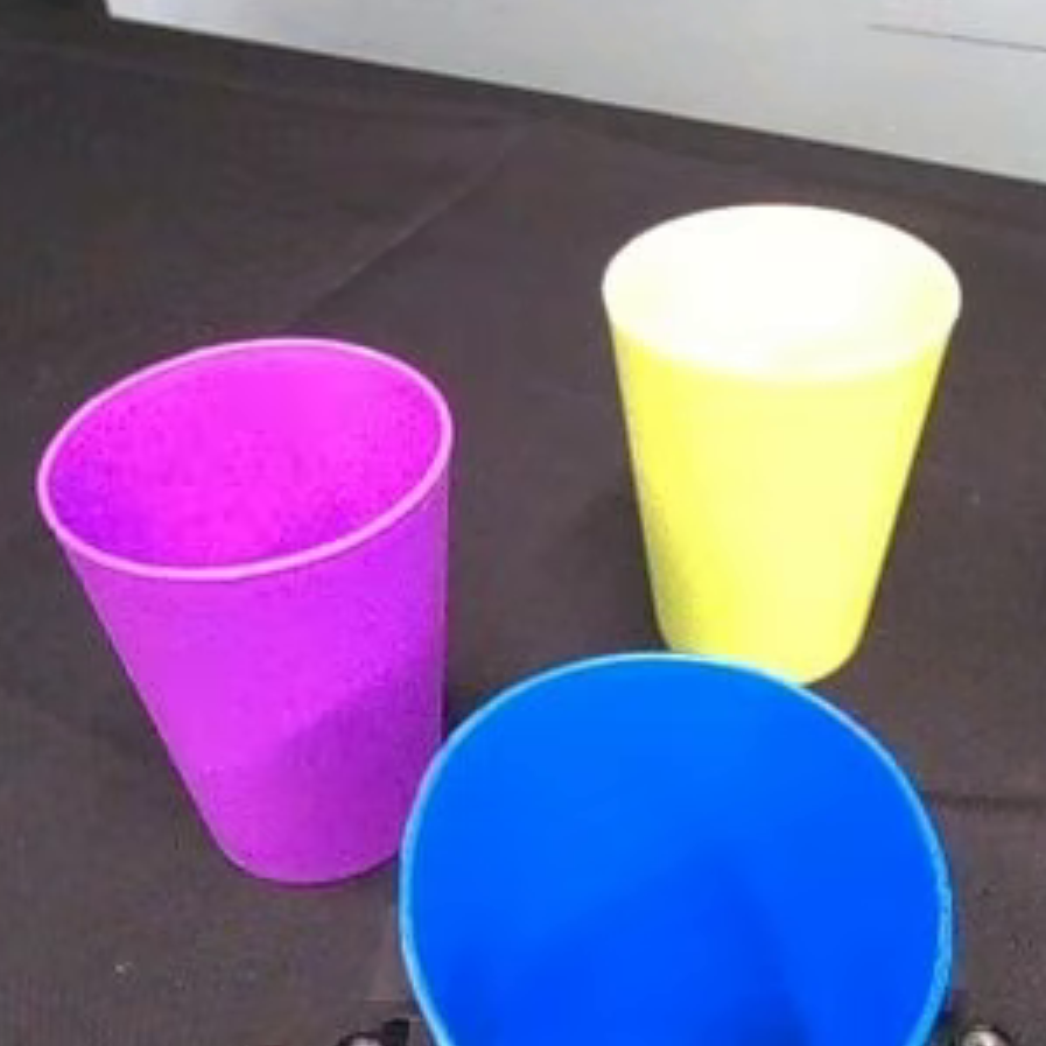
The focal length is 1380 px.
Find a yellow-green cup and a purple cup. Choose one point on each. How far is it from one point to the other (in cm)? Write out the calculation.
Yellow-green cup: pixel (781, 330), depth ≈ 28.2 cm
Purple cup: pixel (246, 502), depth ≈ 25.2 cm
Offset across the image ≈ 10.8 cm
Depth offset = 28.2 − 25.2 = 3.0 cm
Distance = √(offset across the image² + depth offset²) = √(10.8² + 3.0²) = 11.2 cm
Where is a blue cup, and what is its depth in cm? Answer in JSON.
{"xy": [673, 914], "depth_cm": 18.6}
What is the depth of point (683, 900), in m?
0.184
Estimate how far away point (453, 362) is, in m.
0.389
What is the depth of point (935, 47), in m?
0.721
